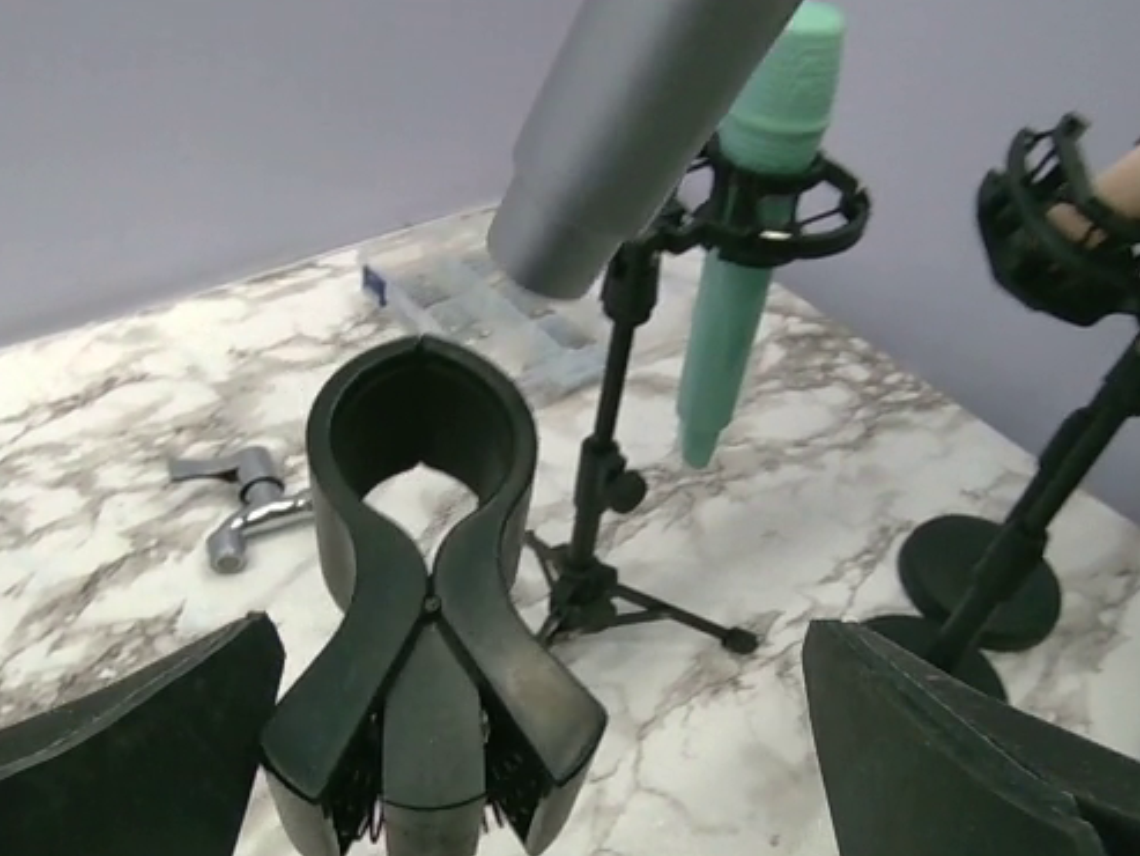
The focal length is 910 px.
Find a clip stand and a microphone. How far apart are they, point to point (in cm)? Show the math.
Clip stand: at (727, 225), depth ≈ 36.6 cm
Microphone: at (664, 45), depth ≈ 14.6 cm
Offset in the image plane ≈ 6.3 cm
Depth offset = 36.6 − 14.6 = 22.0 cm
Straight-line distance = √(offset in the image plane² + depth offset²) = √(6.3² + 22.0²) = 22.9 cm
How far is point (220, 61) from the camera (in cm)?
63.8
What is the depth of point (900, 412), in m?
0.737
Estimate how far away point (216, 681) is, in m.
0.123
